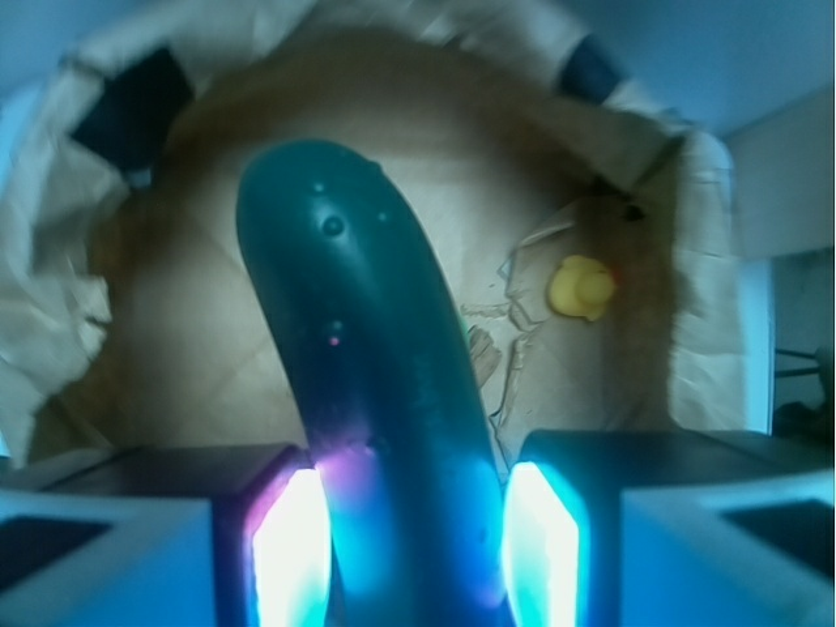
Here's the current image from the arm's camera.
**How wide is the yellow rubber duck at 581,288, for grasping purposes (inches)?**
1.2 in

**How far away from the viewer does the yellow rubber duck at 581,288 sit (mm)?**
219 mm

